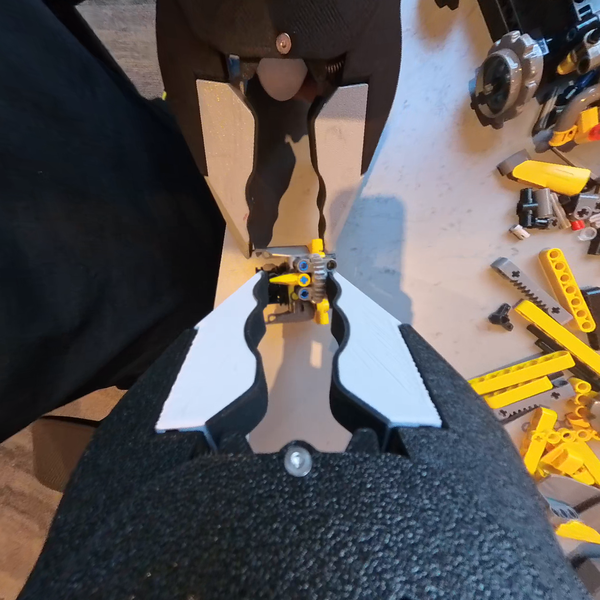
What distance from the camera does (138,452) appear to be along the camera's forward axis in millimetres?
56

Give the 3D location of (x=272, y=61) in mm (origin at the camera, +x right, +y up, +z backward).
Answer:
(-13, 111, -117)

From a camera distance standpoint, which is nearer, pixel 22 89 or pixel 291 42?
pixel 291 42

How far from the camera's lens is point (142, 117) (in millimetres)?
212

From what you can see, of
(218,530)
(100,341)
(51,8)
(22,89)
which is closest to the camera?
(218,530)

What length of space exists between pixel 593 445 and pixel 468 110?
9.23 inches

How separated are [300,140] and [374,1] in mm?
103

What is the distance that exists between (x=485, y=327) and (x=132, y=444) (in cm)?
20.4

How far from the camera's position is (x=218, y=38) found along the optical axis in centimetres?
9.5

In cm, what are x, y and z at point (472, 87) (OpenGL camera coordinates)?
(11.2, 13.7, -16.2)

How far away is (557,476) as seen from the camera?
0.159 meters

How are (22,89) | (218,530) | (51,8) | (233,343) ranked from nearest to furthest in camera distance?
1. (218,530)
2. (233,343)
3. (22,89)
4. (51,8)

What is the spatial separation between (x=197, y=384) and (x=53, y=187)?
0.581 feet

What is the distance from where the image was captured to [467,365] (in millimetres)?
179

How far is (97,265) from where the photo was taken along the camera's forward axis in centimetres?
18.0

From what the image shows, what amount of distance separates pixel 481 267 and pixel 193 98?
193mm

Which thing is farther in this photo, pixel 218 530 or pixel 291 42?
pixel 291 42

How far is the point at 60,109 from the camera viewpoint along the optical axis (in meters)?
0.158

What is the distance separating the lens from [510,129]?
0.160 meters

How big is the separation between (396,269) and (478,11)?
0.167 metres

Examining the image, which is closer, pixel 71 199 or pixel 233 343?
pixel 233 343

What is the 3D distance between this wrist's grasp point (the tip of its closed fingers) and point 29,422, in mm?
219

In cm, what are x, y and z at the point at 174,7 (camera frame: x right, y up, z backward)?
(-4.6, 10.7, -9.2)

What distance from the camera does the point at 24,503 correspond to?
1.357 metres

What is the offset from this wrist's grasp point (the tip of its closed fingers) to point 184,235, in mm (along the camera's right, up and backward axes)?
(-107, 46, -80)

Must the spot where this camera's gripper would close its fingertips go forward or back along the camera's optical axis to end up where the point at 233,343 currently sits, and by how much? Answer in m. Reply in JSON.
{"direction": "back", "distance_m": 0.067}

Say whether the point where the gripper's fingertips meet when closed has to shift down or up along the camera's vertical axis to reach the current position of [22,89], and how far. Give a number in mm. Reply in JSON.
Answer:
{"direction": "up", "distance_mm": 106}
